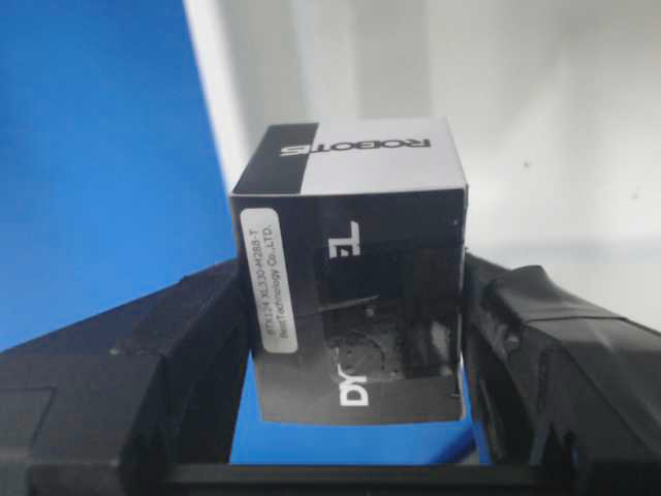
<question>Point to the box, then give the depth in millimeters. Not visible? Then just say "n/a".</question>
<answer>x=352, y=274, 135 mm</answer>
